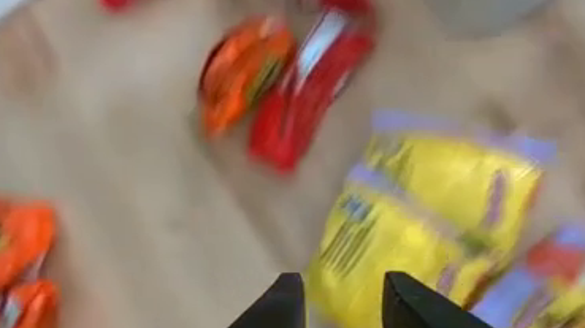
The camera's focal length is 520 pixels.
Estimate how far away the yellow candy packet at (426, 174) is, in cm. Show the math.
True size ≈ 7.4 cm
Endpoints: (365, 157), (532, 203)
Apparent size = sqrt((532 - 365)^2 + (203 - 157)^2) = 173 px
Depth = focal length * true size / apparent size = 520 * 7.4 / 173 = 22.2 cm
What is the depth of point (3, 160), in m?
0.30
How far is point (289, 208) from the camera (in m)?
0.26
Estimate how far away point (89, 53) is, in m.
0.30
